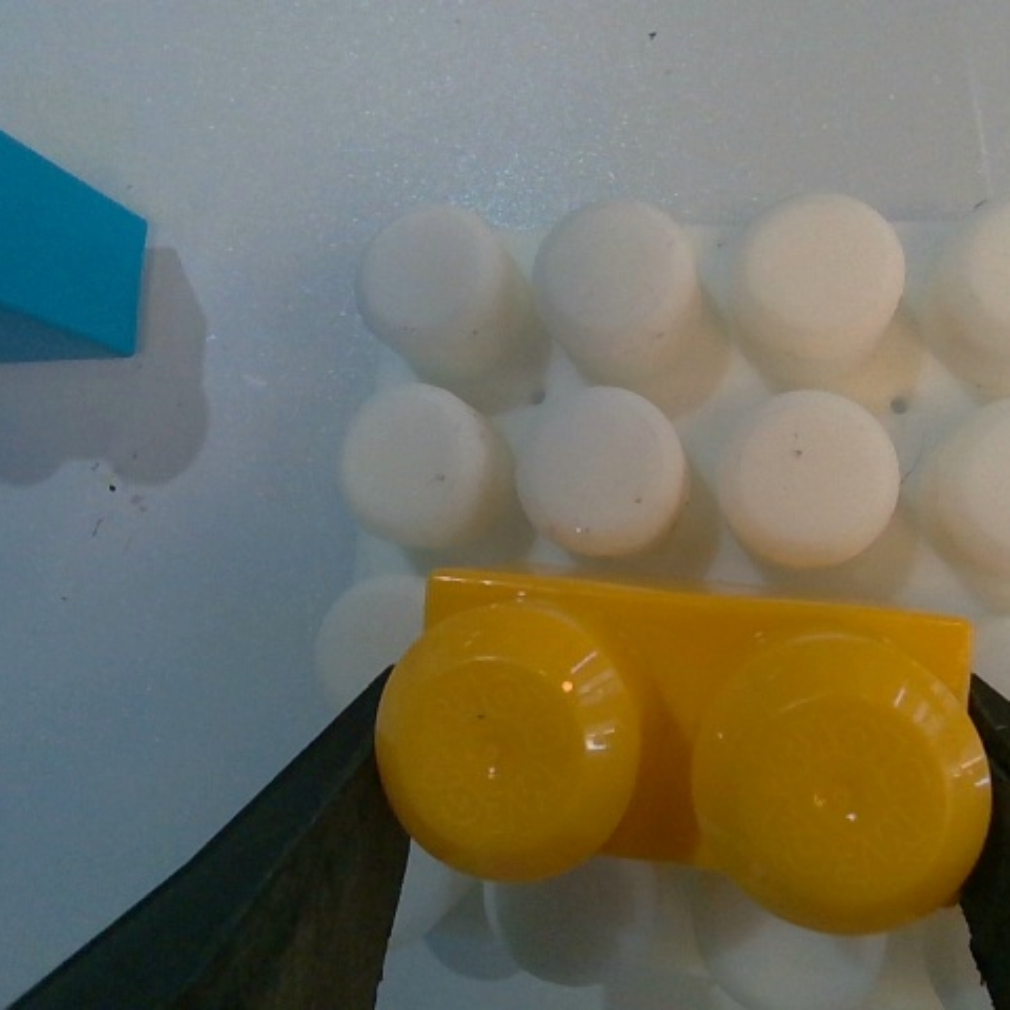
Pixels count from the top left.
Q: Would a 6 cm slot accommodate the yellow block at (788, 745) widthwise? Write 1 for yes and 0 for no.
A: 1
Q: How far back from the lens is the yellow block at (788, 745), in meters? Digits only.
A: 0.071
